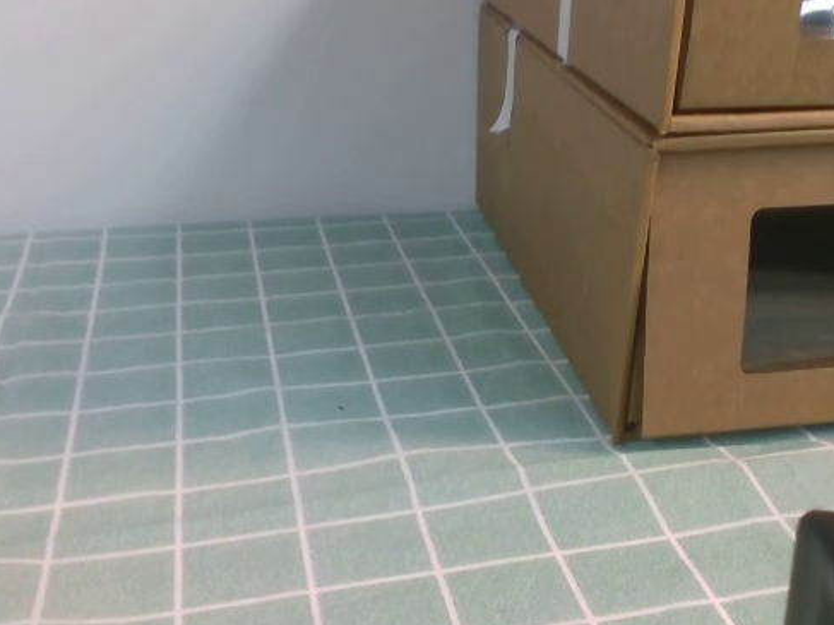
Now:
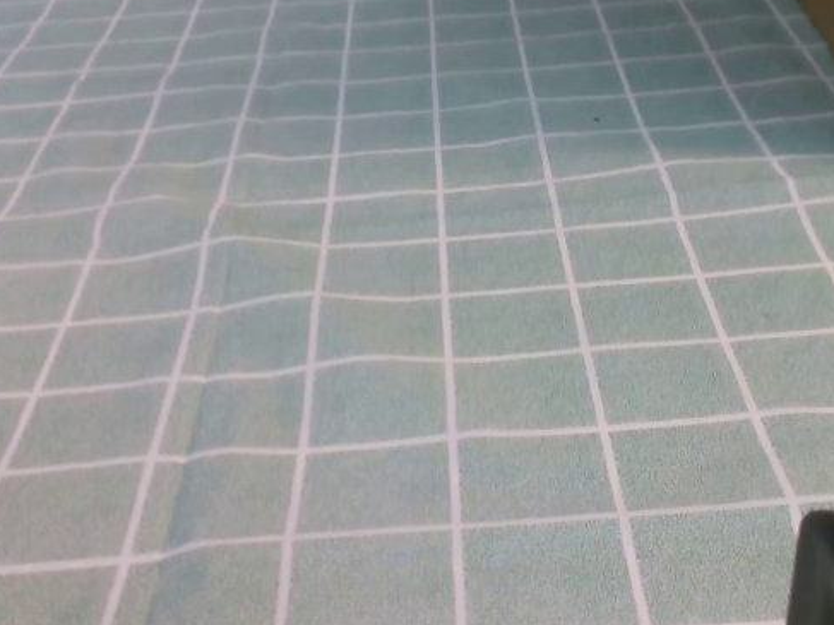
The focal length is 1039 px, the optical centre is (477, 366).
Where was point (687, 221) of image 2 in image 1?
[427, 513]
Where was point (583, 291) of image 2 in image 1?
[323, 597]
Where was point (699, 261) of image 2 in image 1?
[438, 555]
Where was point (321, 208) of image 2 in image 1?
[46, 517]
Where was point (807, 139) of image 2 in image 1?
[535, 424]
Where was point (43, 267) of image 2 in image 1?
out of view
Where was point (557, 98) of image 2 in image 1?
[303, 386]
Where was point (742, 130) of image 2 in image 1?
[477, 416]
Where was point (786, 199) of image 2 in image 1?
[518, 486]
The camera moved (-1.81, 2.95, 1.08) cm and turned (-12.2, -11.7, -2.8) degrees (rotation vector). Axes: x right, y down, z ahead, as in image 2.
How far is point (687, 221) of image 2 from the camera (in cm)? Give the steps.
Same point in image 1: (427, 513)
Lens distortion: small
Without the rotation = (427, 513) rotated by (12.2, 11.7, 2.8) degrees = (639, 293)
Shift in y = 293 - 221 = 72 px
Pixels from centre = 293 - 366 = -73 px
Depth = (focal length · move down - pixels from centre · move ahead) / shift = (1039 · 2.95 - (-73) · 1.08) / 72 = (3065.05 - (-78.84)) / 72 = 3143.89 / 72 = 43.7 cm
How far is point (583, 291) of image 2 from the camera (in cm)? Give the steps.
Same point in image 1: (323, 597)
Lens distortion: small
Without the rotation = (323, 597) rotated by (12.2, 11.7, 2.8) degrees = (533, 368)
Shift in y = 368 - 291 = 77 px
Pixels from centre = 368 - 366 = 2 px
Depth = (focal length · move down - pixels from centre · move ahead) / shift = (1039 · 2.95 - 2 · 1.08) / 77 = (3065.05 - 2.16) / 77 = 3062.89 / 77 = 39.8 cm
